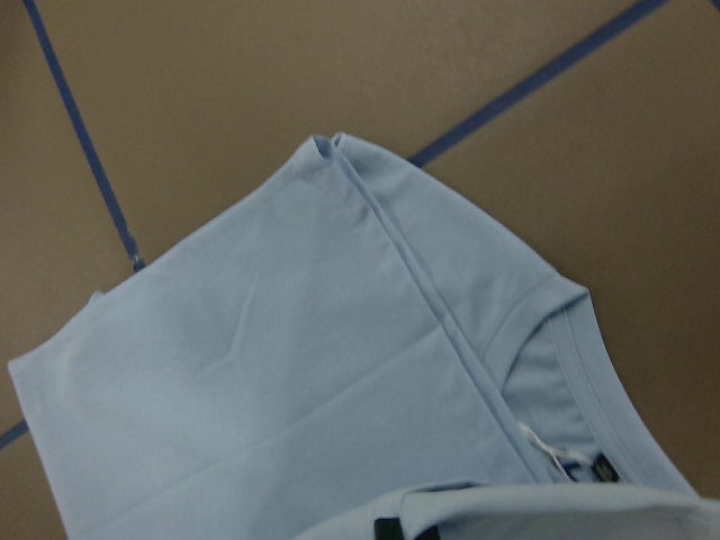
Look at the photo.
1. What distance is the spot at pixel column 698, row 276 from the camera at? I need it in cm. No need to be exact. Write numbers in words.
twenty-seven centimetres
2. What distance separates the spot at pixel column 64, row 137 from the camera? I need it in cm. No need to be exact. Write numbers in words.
forty-three centimetres
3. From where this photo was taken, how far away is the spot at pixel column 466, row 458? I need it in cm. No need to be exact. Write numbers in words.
thirty centimetres
